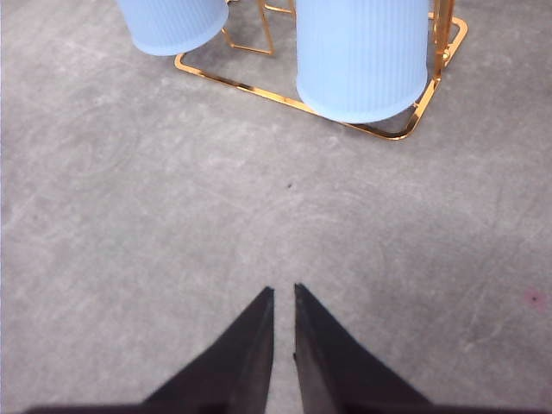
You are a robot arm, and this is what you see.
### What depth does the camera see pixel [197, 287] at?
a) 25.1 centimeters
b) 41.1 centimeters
a) 25.1 centimeters

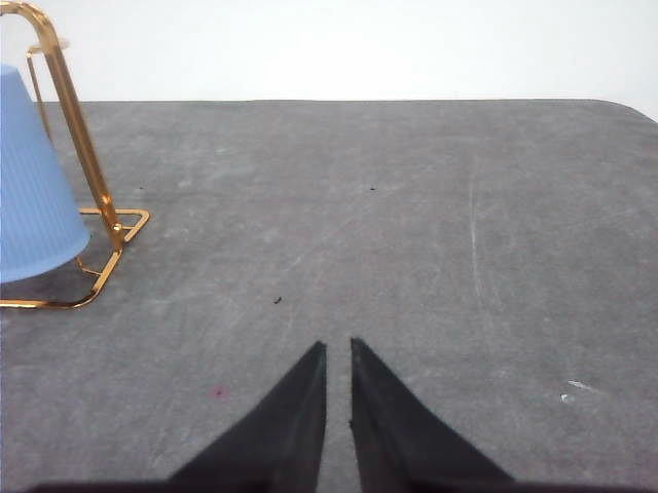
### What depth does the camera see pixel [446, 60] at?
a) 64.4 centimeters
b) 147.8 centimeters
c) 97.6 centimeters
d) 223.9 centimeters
a) 64.4 centimeters

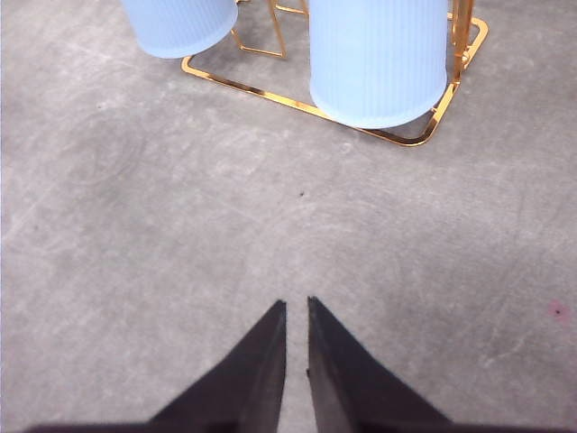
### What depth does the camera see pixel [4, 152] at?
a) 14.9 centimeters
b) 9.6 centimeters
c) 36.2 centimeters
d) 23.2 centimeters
c) 36.2 centimeters

